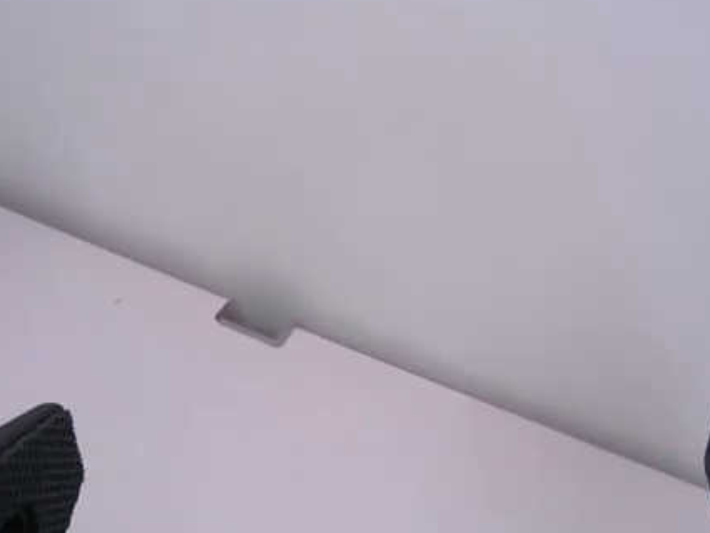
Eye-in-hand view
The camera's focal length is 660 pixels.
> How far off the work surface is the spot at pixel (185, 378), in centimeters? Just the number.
0.0
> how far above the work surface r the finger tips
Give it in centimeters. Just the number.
32.7
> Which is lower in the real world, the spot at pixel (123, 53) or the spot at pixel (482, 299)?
spot at pixel (482, 299)
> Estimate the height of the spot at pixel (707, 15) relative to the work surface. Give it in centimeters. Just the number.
34.2
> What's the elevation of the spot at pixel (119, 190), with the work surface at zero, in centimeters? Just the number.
5.1
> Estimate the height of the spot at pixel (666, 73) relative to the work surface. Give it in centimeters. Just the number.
30.0
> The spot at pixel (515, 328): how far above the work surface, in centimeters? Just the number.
6.7
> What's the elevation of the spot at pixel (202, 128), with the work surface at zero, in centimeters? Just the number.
14.5
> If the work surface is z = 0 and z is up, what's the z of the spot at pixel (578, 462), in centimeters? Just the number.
0.0
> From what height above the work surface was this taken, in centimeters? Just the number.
40.3
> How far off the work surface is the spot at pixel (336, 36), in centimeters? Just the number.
25.6
